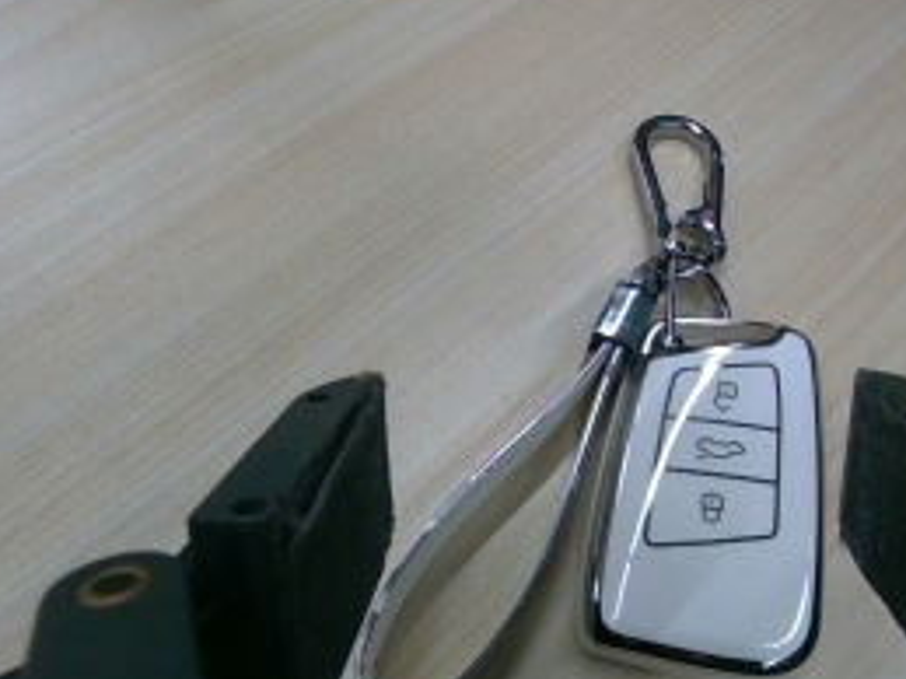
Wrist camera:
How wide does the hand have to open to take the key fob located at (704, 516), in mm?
38 mm
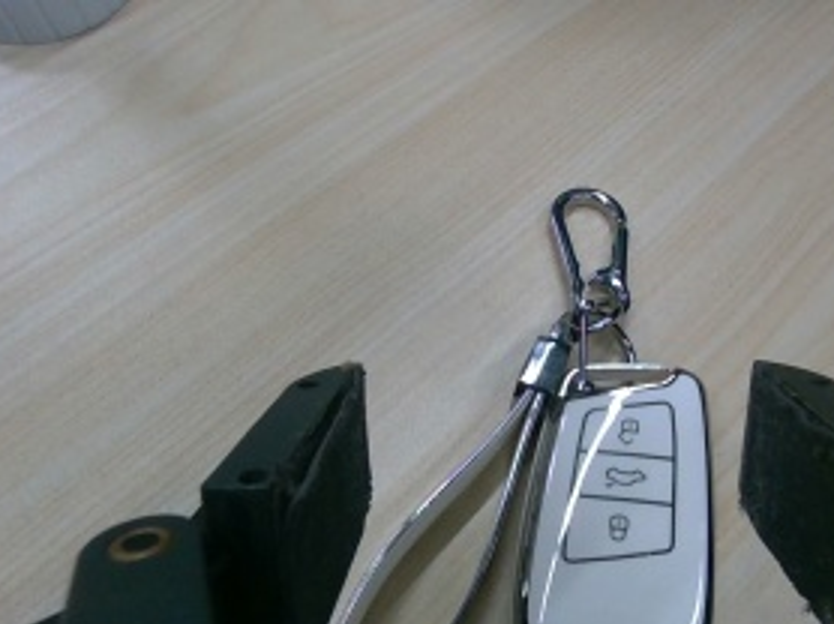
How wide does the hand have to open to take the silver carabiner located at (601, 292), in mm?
17 mm
